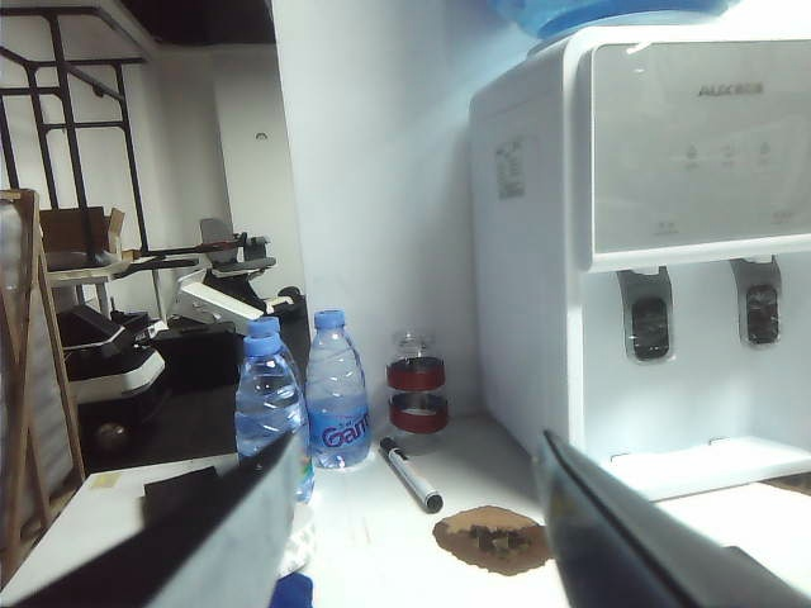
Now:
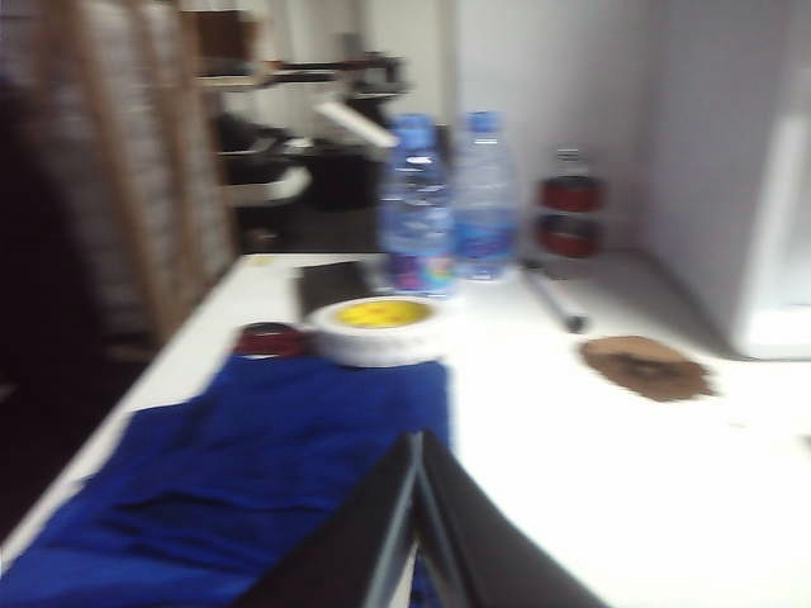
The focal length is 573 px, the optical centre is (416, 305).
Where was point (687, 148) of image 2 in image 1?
[502, 329]
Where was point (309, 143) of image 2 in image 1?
[166, 325]
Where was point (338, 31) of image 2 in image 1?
[196, 215]
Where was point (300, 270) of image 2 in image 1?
[149, 487]
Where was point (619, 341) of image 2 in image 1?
[472, 514]
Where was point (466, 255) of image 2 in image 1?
[324, 445]
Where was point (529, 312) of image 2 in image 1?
[388, 496]
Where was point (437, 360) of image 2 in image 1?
[299, 570]
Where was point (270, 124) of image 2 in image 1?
[128, 309]
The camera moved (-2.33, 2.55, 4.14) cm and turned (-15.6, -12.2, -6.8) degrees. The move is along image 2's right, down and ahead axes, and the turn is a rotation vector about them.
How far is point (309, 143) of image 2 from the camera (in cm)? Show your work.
In image 1: (166, 325)
Lens distortion: small
Without the rotation = (166, 325) rotated by (15.6, 12.2, 6.8) degrees = (304, 148)
Parallax in x = 304 - 309 = -5 px, too small to triangulate
Depth: about 362.7 cm
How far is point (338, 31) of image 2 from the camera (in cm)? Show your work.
In image 1: (196, 215)
Lens distortion: small
Without the rotation = (196, 215) rotated by (15.6, 12.2, 6.8) degrees = (336, 34)
Parallax in y = 34 - 31 = 3 px, too small to triangulate
Depth: about 464.4 cm
